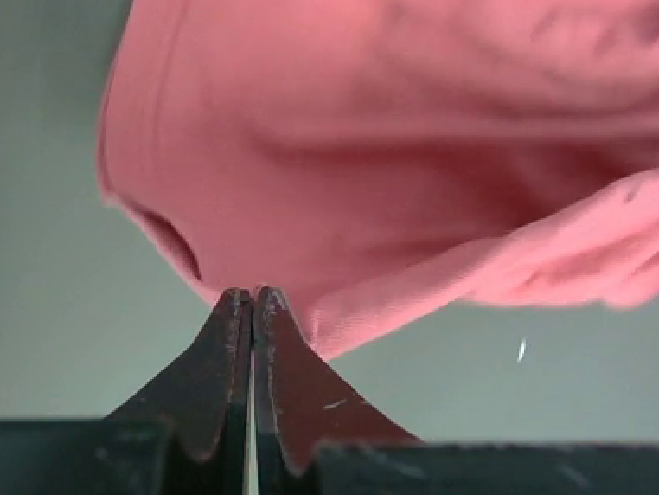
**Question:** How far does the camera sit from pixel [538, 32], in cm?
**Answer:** 29.5 centimeters

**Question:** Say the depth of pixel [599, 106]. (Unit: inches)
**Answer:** 12.4 inches

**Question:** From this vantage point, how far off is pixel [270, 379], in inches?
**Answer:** 3.7 inches

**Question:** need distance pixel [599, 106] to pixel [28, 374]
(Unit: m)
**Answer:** 0.287 meters

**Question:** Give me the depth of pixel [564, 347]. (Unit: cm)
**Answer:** 38.3 centimeters

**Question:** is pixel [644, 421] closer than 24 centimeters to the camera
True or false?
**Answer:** false

